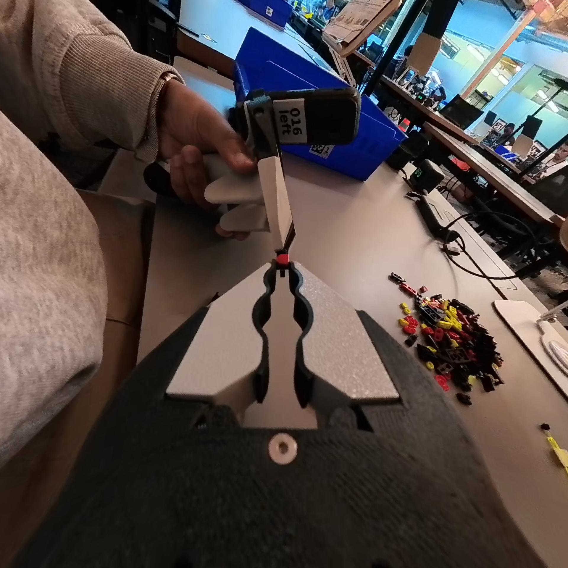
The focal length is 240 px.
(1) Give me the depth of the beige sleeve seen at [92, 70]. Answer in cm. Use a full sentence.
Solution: The estimated depth of the beige sleeve seen at [92, 70] from the camera is 18.0 cm.
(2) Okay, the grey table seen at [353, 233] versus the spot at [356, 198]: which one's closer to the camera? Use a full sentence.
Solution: Depth-wise, of the grey table seen at [353, 233] and the spot at [356, 198], the nearer is the grey table seen at [353, 233].
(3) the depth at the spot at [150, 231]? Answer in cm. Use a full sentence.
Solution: The distance between the lens and the spot at [150, 231] is 23.9 cm.
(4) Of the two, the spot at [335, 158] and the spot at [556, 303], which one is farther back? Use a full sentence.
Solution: Of the spot at [335, 158] and the spot at [556, 303], the one farther from the camera is the spot at [556, 303].
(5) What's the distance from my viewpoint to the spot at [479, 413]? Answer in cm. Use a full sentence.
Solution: The estimated depth of the spot at [479, 413] from the camera is 24.1 cm.
